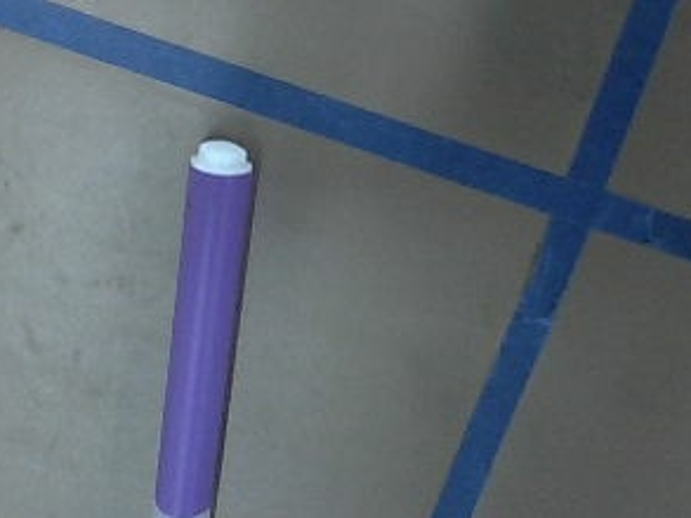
**Question:** What's the z-distance of point column 213, row 213 from the camera? [centimetres] Digits only.
**Answer:** 26.6

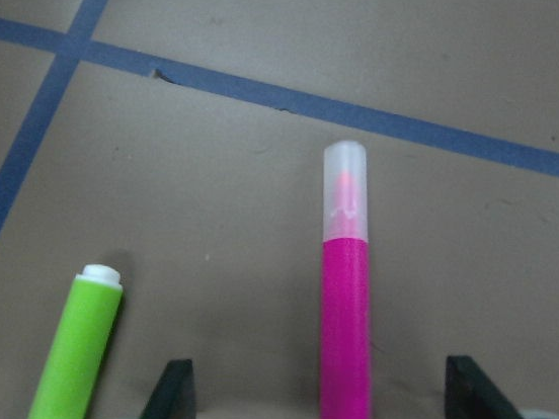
**Question:** What's the z-distance of point column 501, row 8 from the camera? [centimetres] Digits only.
**Answer:** 20.0

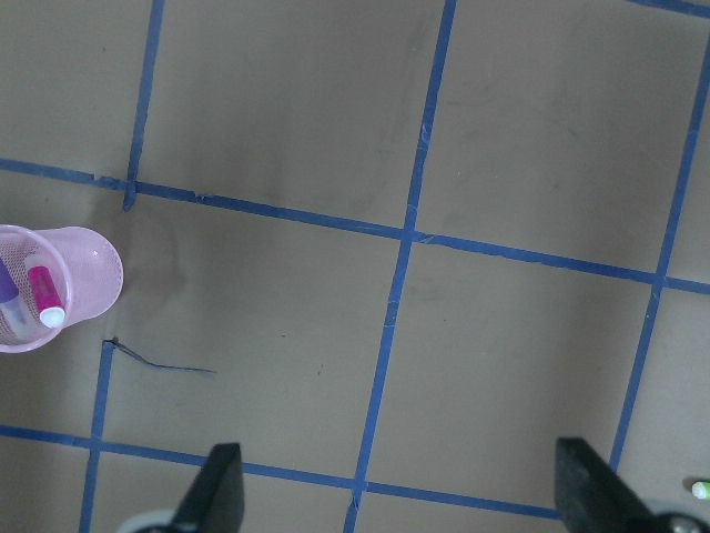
**Question:** What's the z-distance of point column 33, row 194 from the camera? [centimetres] Digits only.
**Answer:** 44.7

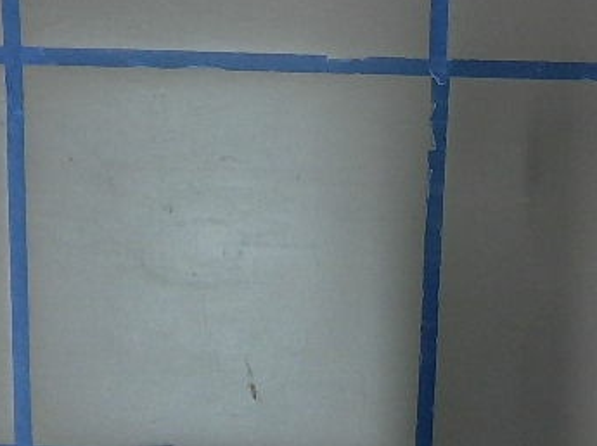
**Question:** What's the z-distance of point column 296, row 331 from the camera? [centimetres] Digits only.
**Answer:** 47.8

